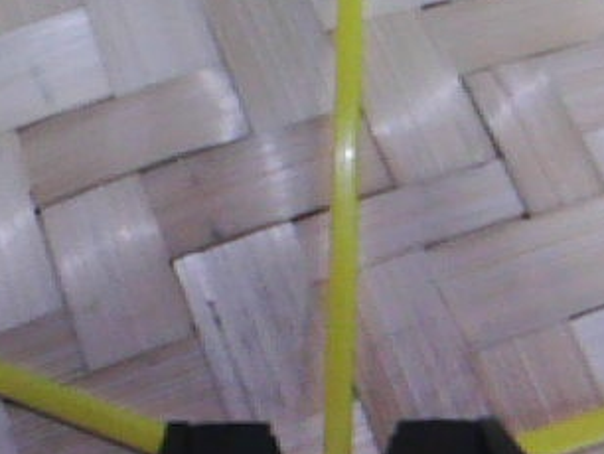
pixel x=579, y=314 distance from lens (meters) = 0.148
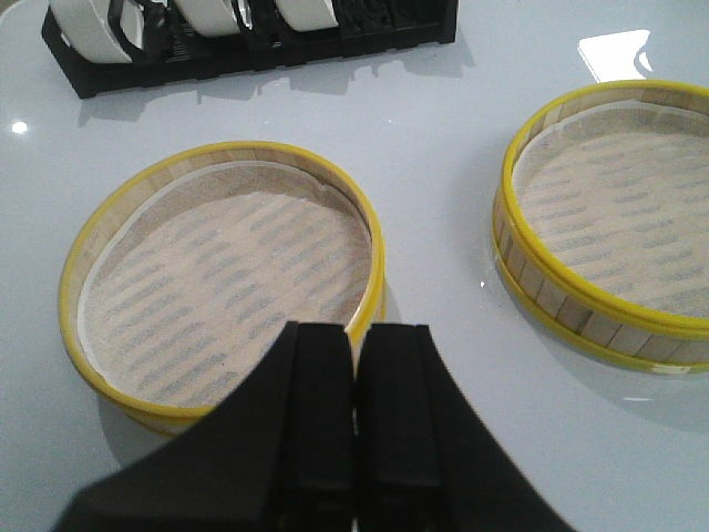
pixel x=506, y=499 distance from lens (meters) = 0.070
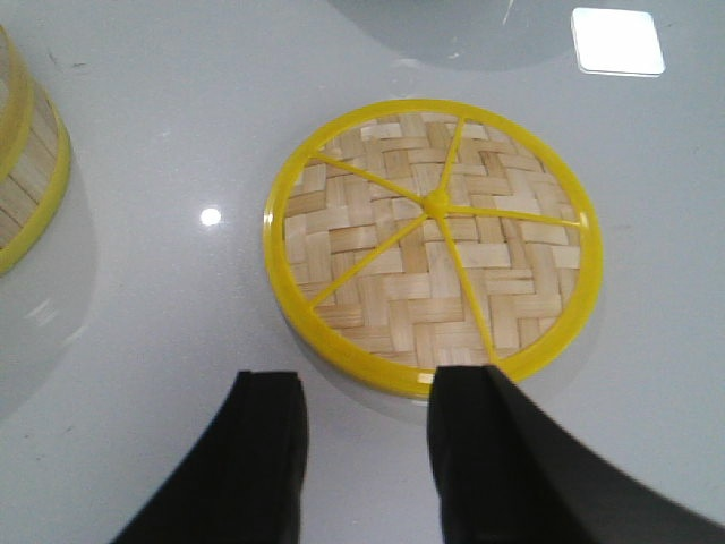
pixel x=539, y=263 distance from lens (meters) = 0.350
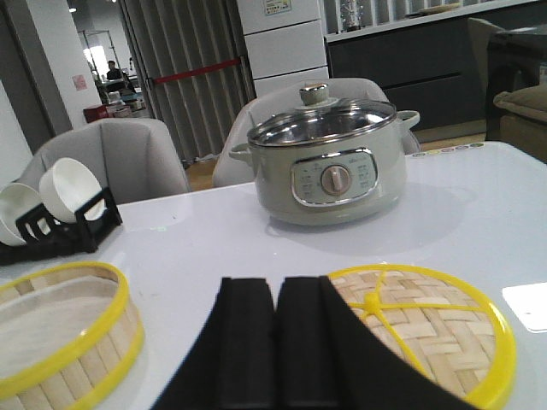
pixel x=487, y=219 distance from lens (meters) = 0.574
